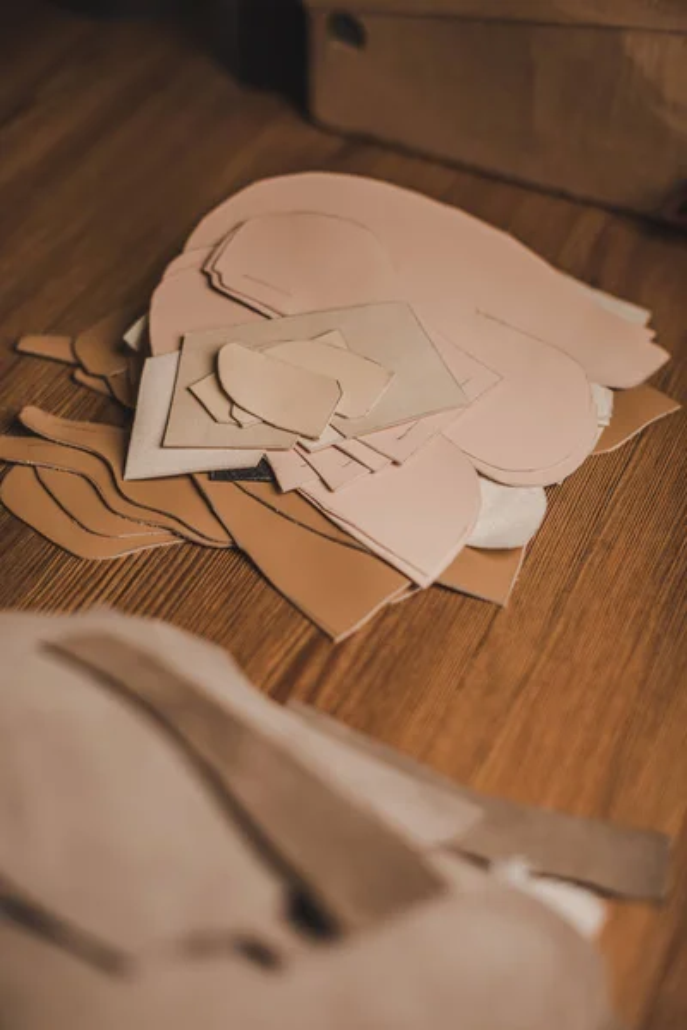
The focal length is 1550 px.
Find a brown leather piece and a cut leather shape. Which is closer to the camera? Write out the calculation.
Brown leather piece: pixel (273, 790), depth ≈ 66.4 cm
Cut leather shape: pixel (454, 268), depth ≈ 95.4 cm
Comparison: 66.4 < 95.4
Closer to the camera: brown leather piece
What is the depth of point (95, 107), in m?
1.13
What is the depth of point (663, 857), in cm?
73.7
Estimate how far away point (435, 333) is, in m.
0.91
